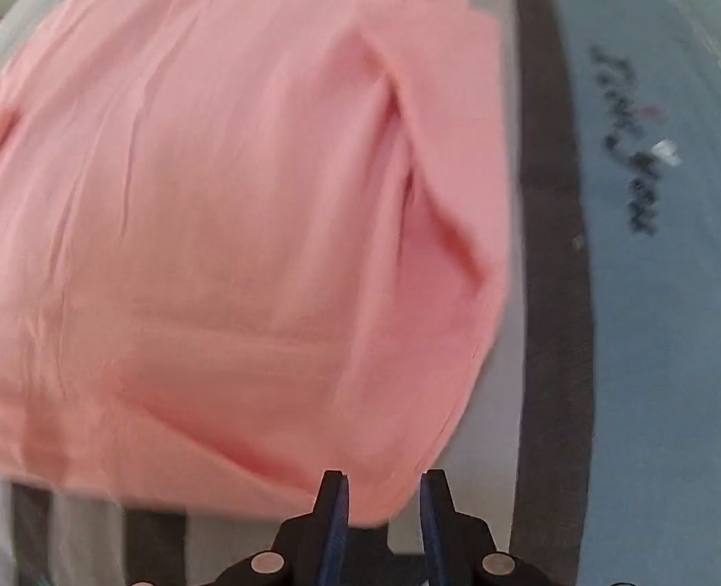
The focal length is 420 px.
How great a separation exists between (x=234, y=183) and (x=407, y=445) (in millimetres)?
120

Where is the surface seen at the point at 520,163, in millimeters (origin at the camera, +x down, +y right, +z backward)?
(-59, 68, -169)

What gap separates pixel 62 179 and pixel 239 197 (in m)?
0.12

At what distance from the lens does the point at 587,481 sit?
0.402 feet

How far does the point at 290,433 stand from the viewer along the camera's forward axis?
13.5 centimetres

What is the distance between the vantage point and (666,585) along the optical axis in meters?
0.10

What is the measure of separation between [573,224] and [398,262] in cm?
7.7

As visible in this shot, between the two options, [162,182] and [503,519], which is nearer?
[503,519]

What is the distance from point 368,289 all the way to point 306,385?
0.04 metres

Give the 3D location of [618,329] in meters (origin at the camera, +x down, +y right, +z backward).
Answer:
(0.011, 0.100, -0.141)

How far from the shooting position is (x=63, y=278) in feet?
0.53

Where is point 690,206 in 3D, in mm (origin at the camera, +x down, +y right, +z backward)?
(-52, 162, -159)

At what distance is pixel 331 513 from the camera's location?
3.26 inches

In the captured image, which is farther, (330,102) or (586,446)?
(330,102)

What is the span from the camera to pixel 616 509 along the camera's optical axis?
117mm

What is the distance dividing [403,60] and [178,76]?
4.65 inches

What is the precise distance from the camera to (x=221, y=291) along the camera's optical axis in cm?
14.9

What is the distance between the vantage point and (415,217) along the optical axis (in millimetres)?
155

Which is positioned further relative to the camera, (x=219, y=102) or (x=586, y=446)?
(x=219, y=102)

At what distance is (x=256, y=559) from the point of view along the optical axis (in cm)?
6.8

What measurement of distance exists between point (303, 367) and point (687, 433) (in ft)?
0.51
